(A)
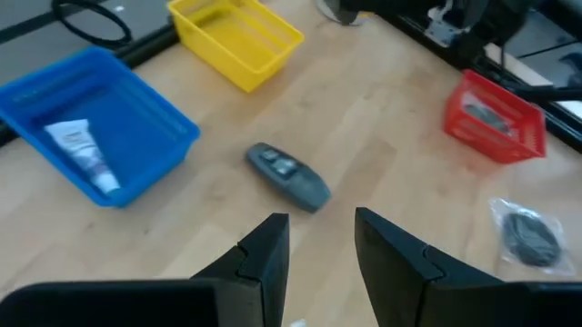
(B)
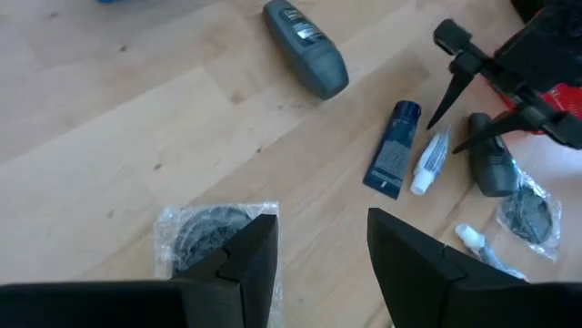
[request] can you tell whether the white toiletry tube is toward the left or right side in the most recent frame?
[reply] right
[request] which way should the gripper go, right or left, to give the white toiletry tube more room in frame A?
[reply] right
